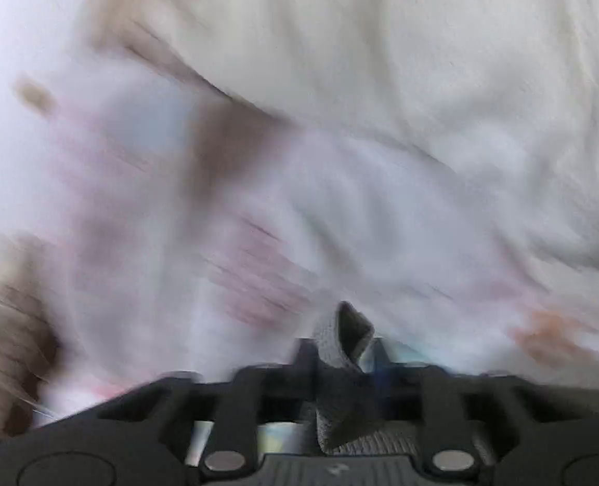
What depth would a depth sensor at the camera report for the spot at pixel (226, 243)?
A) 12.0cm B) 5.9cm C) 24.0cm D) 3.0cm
C
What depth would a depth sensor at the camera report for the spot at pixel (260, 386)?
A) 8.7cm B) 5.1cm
A
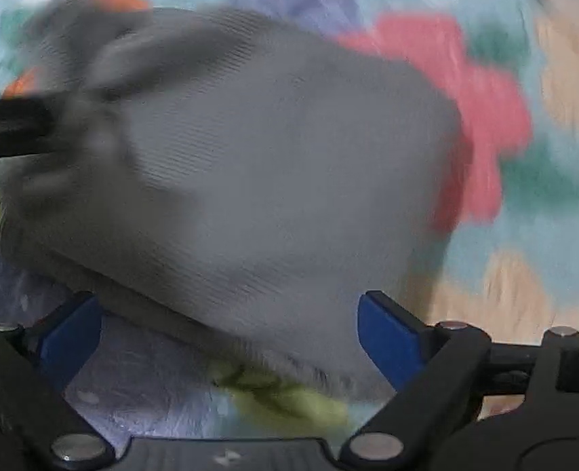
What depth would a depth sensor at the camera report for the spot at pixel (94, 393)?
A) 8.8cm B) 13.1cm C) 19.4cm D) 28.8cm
C
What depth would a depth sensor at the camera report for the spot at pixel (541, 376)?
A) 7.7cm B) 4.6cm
A
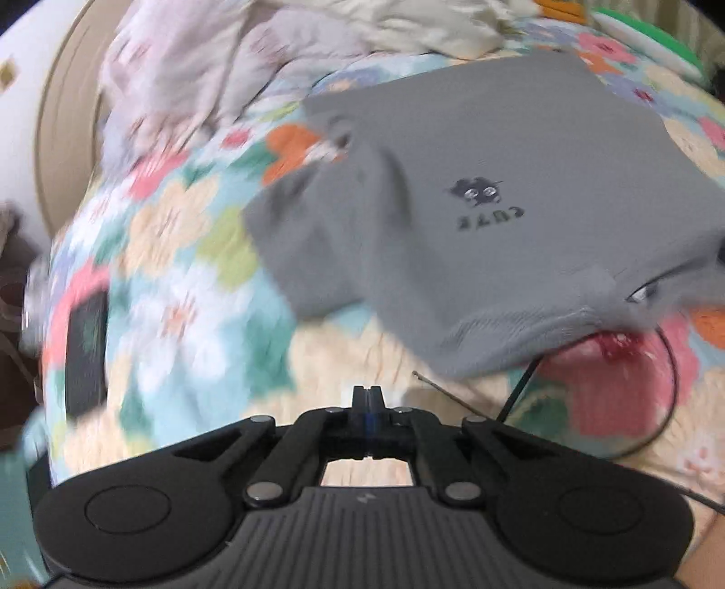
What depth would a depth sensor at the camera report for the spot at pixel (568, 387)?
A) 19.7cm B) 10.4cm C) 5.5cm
A
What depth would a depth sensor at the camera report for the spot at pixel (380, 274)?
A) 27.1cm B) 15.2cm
A
